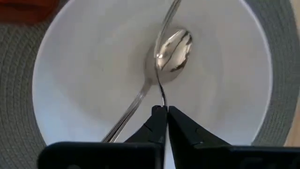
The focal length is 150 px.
**Question:** Say how far the white bowl at (84,70) is from the silver spoon at (173,49). [centimeters]
**Answer:** My estimate is 8.8 cm.

**Question:** In the actual world, the spot at pixel (73,125) is how far from the spot at pixel (90,85)? [centimeters]
**Answer:** 4.0 cm

**Question:** Which of the white bowl at (84,70) and the spot at pixel (177,86) is at the greater distance from the camera?
**Answer:** The spot at pixel (177,86) is the more distant one.

**Question:** Can you estimate how far the spot at pixel (30,45) is from the spot at pixel (268,24)? [centimeters]
**Answer:** Somewhere around 24.7 cm.

